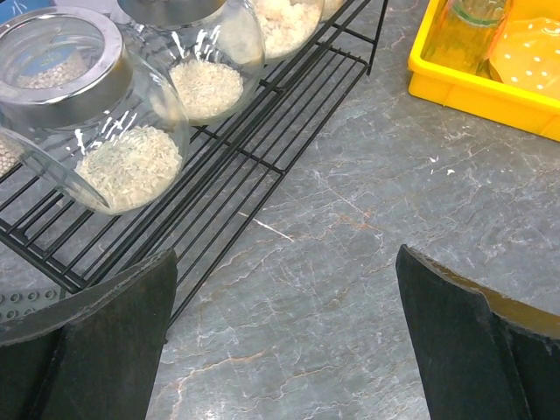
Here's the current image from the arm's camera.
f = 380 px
(1) How far does the camera sit from pixel (407,146)? Use cm. Just the number.
Solution: 46.1
(2) Depth of pixel (443,260) from the viewer? Use cm. Just the number.
Solution: 39.3
(3) From the camera, how far is pixel (345,237)? Use cm. Just the number.
Solution: 40.5
(4) Could you estimate how far pixel (511,344) is from the camera? Use cm. Just the number.
Solution: 7.2
